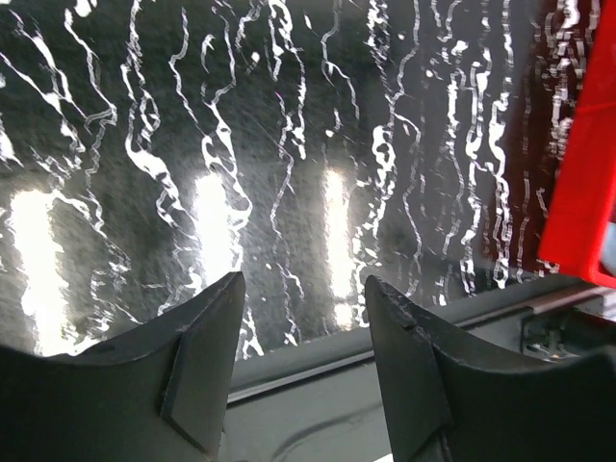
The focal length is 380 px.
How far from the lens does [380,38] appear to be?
14.02 inches

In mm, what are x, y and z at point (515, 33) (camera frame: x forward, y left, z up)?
(437, -243, 237)

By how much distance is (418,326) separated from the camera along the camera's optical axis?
0.093 meters

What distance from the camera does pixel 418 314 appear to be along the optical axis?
10.2 cm

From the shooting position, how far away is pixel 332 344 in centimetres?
37.8

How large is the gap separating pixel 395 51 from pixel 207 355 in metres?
0.358

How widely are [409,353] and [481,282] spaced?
0.423 meters

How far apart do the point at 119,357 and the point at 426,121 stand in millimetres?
391

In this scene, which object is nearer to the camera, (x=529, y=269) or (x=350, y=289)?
(x=350, y=289)

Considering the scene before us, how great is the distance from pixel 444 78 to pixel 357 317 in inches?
10.58

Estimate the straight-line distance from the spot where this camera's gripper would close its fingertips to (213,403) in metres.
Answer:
0.058

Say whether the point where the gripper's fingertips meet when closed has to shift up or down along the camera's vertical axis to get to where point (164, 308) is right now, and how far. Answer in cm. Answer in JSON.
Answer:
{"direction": "down", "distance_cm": 4.0}

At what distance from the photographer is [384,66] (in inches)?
14.25

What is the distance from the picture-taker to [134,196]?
0.913 ft

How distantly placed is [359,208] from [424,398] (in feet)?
0.978

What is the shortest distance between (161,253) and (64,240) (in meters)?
0.065

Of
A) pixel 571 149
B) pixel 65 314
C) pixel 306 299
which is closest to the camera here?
pixel 65 314

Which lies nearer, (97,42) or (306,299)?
(97,42)

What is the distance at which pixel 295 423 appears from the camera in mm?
366

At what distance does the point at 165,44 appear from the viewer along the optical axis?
0.274 meters

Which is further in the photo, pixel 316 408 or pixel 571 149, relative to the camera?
pixel 571 149

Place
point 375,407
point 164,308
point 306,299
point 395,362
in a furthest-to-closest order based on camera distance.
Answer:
1. point 375,407
2. point 306,299
3. point 164,308
4. point 395,362

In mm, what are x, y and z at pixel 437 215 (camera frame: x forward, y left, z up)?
(418, -143, 22)

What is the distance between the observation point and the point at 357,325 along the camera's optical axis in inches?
15.27

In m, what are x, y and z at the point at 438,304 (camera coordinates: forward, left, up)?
(0.437, -0.151, -0.082)

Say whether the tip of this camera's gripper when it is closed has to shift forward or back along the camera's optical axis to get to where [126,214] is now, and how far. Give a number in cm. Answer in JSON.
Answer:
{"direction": "forward", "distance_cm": 12.8}

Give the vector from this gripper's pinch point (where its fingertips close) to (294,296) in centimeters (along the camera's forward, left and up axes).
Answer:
(20.1, 1.2, -3.9)
